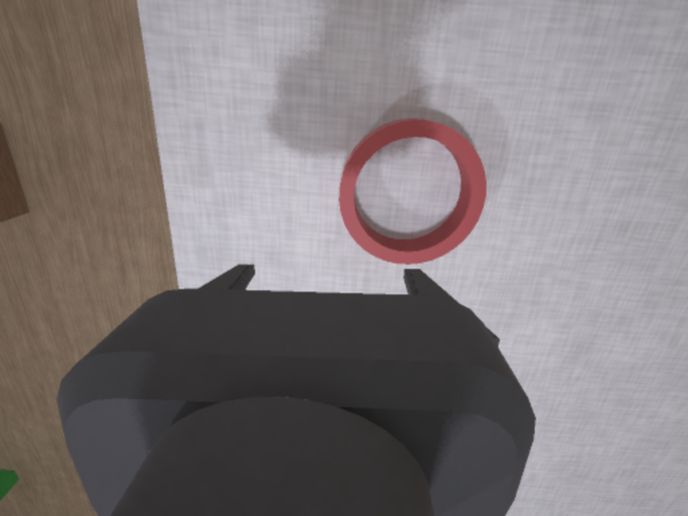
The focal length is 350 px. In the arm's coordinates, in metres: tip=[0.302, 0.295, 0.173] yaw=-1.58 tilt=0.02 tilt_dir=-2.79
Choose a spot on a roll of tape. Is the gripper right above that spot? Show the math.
Roll of tape: at (449, 227)
Spot straight below the gripper: (340, 196)
Offset right in the image: about 0.078 m
Offset up in the image: about -0.017 m
Image right, in the arm's axes = (cos(yaw), sin(yaw)) = (cos(-1.58), sin(-1.58)) = (-0.009, -1.000)
Image up, in the arm's axes = (-sin(yaw), cos(yaw)) = (1.000, -0.009)
Move = offset right * image right + offset up * image up = 0.078 * (-0.009, -1.000) + (-0.017) * (1.000, -0.009) = (-0.018, -0.078) m
Goal = tip + move = (0.302, 0.295) + (-0.018, -0.078) = (0.284, 0.217) m
Distance to move = sqrt((-0.018)^2 + (-0.078)^2) = 0.080 m
Lined up (within 0.02 m)? 0.080 >= 0.02, so no
